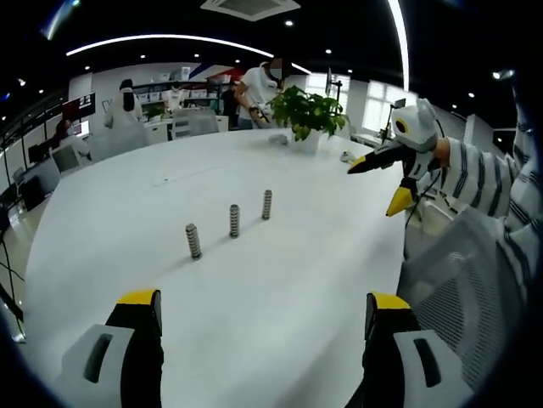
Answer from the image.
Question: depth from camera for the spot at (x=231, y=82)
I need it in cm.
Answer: 497.6 centimeters

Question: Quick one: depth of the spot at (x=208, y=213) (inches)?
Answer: 13.5 inches

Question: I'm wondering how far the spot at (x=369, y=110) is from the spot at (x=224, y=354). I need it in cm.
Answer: 625.2 centimeters

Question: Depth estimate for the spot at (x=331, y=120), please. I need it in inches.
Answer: 28.5 inches

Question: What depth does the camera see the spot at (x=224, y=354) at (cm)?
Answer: 13.8 centimeters

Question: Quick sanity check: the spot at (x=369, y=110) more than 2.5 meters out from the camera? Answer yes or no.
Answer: yes

